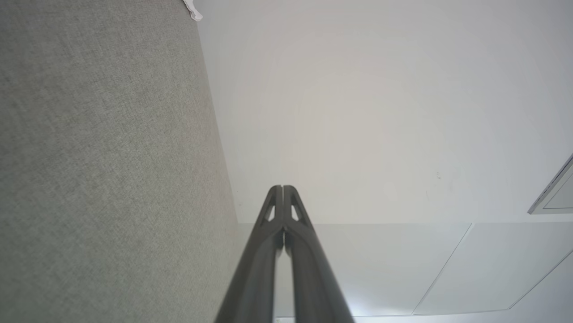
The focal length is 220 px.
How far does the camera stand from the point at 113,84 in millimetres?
160

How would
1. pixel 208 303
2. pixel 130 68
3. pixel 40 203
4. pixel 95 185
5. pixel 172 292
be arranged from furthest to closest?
pixel 208 303
pixel 172 292
pixel 130 68
pixel 95 185
pixel 40 203

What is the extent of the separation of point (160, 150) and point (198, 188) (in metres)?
0.101

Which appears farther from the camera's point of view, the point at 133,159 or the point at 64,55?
the point at 133,159

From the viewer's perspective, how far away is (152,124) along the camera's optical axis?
0.207m

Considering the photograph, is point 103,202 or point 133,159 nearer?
point 103,202

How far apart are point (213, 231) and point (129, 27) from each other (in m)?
0.289

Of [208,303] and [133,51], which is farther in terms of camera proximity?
[208,303]

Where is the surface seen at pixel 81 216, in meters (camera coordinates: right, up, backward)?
(-0.131, -0.029, -0.135)

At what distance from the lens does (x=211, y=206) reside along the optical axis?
35.5 centimetres

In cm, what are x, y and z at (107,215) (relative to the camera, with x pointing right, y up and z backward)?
(-12.9, -3.2, -15.5)

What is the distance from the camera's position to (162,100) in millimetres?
224

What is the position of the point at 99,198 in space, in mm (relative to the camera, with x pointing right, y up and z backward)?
(-130, -19, -148)

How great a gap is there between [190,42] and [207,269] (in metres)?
0.330

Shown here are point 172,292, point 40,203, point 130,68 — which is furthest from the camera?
point 172,292

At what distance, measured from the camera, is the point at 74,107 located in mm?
130

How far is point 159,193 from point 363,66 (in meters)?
0.435

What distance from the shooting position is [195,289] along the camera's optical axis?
285mm

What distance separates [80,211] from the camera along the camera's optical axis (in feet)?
0.442

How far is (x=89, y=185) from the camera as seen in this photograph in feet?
0.462

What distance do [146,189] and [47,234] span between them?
0.269ft

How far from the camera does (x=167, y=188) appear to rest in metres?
0.228

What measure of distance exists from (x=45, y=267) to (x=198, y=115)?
245mm
